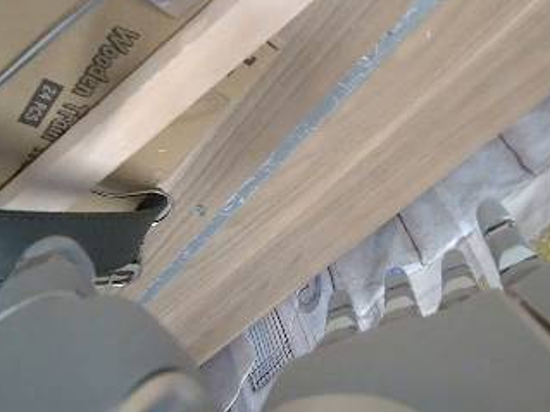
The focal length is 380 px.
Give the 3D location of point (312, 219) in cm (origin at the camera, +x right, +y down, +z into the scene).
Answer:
(5.6, 1.8, 53.3)

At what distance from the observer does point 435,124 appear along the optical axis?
0.441 meters

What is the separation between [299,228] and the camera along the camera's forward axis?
1.761 ft

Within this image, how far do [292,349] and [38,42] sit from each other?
2.049ft

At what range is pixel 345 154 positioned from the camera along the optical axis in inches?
17.37

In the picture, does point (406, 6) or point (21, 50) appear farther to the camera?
point (406, 6)

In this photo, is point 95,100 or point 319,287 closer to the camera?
point 95,100

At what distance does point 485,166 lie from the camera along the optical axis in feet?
1.645

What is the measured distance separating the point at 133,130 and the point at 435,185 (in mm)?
450

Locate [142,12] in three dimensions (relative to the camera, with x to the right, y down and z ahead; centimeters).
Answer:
(-6.2, -8.6, 20.5)

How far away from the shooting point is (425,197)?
564 mm

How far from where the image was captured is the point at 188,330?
712mm

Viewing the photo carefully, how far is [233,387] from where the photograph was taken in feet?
2.691

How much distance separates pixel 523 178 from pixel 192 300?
0.505 m

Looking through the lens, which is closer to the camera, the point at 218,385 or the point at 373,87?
the point at 373,87

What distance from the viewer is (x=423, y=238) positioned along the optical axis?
55.4 cm

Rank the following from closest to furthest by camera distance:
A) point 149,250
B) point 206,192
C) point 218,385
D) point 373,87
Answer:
point 373,87 → point 206,192 → point 149,250 → point 218,385

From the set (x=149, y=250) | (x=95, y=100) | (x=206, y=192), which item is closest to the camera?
(x=95, y=100)

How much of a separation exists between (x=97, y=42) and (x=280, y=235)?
0.358 meters

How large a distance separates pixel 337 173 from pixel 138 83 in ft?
0.923

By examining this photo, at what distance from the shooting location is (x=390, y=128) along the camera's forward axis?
42.5 centimetres

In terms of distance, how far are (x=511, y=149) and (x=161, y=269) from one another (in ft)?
1.601

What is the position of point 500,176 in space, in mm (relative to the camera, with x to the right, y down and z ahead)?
(309, -37, 480)
